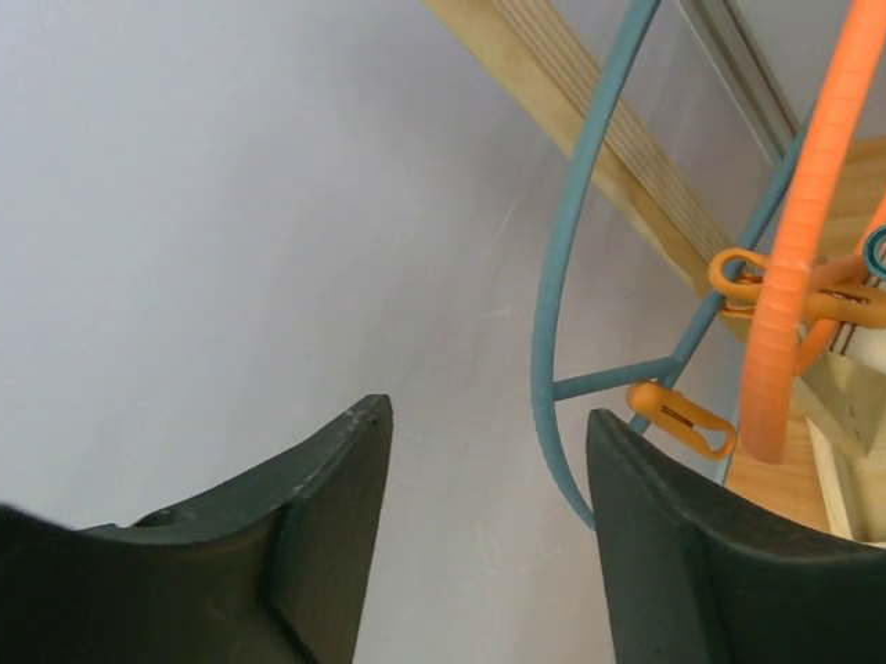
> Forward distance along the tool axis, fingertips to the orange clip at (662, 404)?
About 4.0 cm
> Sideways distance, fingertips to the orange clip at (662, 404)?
Right: 6.2 cm
